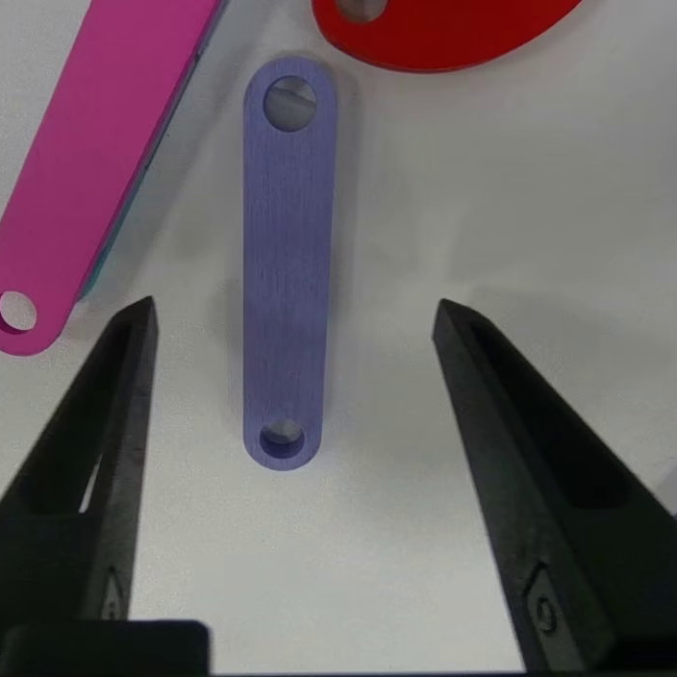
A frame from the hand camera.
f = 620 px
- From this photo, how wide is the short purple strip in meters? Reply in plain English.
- The width of the short purple strip is 0.019 meters.
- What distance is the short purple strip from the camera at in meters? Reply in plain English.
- The camera is separated from the short purple strip by 0.130 meters.
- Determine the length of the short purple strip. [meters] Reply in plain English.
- The estimated length of the short purple strip is 0.090 meters.
